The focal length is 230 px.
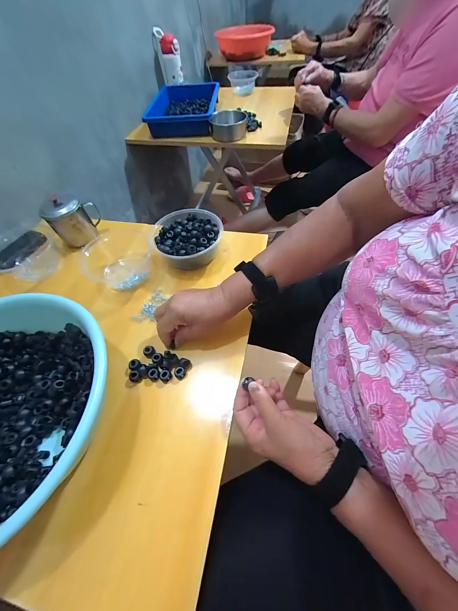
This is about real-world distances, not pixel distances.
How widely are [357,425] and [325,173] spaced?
892 millimetres

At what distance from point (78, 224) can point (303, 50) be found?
72.11 inches

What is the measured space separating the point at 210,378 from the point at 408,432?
253 millimetres

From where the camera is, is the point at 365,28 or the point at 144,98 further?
the point at 365,28

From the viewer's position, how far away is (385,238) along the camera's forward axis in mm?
227

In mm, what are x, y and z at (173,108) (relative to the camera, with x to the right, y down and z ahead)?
(-229, -817, 971)

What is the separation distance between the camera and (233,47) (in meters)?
1.300

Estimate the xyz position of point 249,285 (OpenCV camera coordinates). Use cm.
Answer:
(2.9, -2.9, 33.7)

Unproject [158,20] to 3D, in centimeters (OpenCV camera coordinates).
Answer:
(-32.3, -130.5, 107.2)

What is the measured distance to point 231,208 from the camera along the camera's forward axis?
1.476 m

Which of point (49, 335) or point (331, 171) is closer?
point (49, 335)

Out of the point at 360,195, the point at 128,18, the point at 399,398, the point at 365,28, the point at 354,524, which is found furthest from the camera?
the point at 365,28

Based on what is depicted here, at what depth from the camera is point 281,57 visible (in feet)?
4.737

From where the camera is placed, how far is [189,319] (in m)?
0.339

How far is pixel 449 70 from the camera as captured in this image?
0.583 metres

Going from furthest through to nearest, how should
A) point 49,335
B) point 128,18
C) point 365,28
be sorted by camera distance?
point 365,28, point 128,18, point 49,335

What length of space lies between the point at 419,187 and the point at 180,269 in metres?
0.379

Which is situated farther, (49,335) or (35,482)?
(49,335)

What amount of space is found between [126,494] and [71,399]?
0.147 m

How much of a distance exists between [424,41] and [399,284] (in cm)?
83.8

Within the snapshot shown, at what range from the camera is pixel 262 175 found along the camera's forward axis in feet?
4.533

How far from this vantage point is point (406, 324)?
18.9 centimetres

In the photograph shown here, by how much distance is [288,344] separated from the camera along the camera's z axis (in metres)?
0.477
